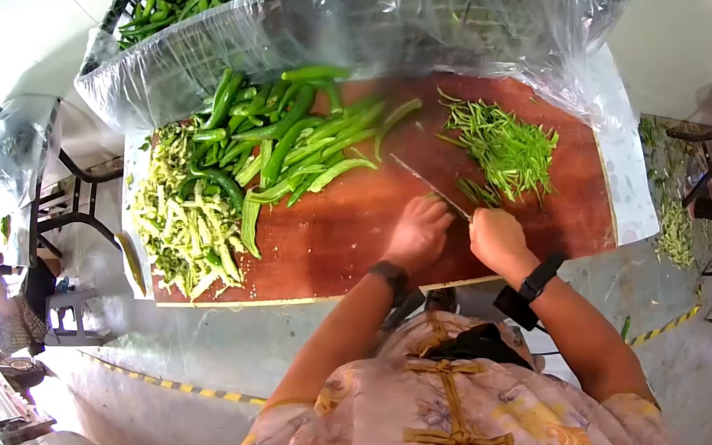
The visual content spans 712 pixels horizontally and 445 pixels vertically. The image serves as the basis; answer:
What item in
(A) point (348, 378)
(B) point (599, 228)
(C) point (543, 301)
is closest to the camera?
(A) point (348, 378)

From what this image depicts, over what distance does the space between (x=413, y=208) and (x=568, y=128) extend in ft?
1.248

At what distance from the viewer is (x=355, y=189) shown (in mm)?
526

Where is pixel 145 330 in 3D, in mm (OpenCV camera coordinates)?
(-1136, 564, 1271)

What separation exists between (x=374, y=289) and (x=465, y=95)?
394 millimetres

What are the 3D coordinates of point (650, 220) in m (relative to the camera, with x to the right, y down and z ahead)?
(0.663, -0.001, 0.456)

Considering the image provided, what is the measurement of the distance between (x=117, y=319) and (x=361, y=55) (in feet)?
5.672

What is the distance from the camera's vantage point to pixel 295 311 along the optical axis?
124.7cm

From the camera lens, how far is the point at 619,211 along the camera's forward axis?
47.4 centimetres

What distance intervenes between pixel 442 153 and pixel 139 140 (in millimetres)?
687

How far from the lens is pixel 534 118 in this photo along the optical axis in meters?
0.503

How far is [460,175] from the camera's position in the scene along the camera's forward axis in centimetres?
50.4

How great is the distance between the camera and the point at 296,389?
0.286m

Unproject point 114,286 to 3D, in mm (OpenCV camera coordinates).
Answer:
(-1260, 327, 1185)

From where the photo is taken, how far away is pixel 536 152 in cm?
47.7

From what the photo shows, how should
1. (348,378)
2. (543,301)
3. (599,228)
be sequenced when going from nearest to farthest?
(348,378) < (543,301) < (599,228)

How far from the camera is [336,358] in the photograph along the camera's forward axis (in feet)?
1.102

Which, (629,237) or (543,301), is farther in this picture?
(629,237)

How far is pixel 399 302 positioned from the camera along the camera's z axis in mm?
445

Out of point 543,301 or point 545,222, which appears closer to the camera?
point 543,301

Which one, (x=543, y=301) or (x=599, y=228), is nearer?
(x=543, y=301)

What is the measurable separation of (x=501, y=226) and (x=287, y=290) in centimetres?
36.6

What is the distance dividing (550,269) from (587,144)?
36.1cm
